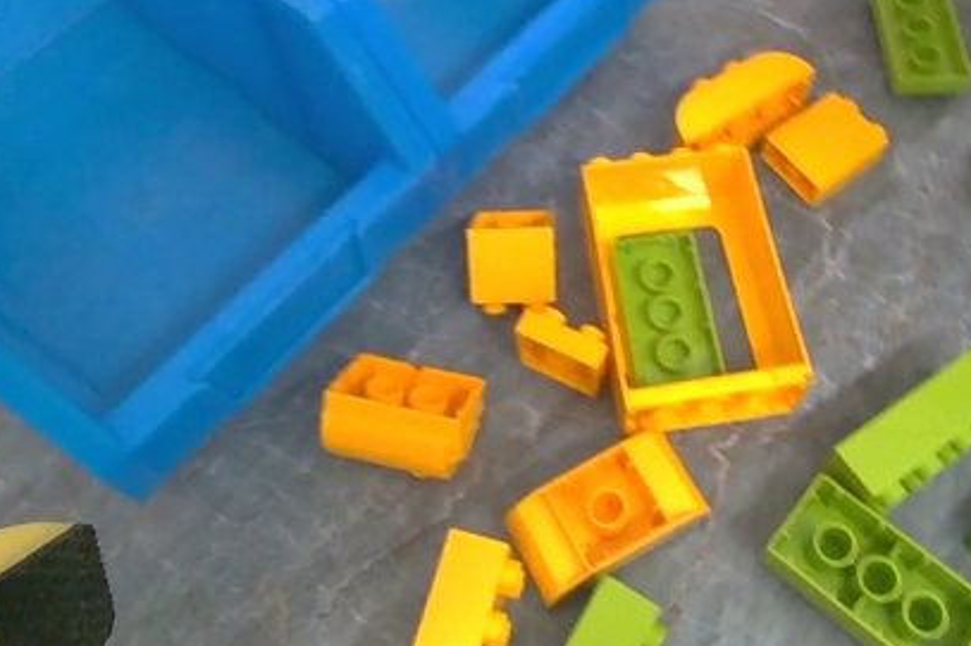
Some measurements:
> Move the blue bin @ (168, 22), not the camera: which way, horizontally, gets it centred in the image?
right
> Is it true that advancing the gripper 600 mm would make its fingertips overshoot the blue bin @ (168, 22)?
yes
